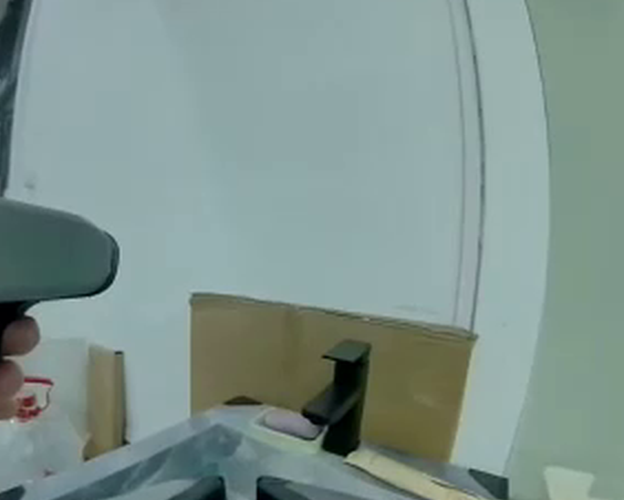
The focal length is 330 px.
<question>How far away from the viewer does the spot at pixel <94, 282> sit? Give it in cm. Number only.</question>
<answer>9.4</answer>
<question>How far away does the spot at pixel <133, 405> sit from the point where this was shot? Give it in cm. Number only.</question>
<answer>89.3</answer>
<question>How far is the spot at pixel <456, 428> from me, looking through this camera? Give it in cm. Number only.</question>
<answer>47.4</answer>
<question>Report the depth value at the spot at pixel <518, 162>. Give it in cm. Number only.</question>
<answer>47.6</answer>
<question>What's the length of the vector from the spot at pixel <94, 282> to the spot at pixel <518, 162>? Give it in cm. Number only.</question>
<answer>55.5</answer>
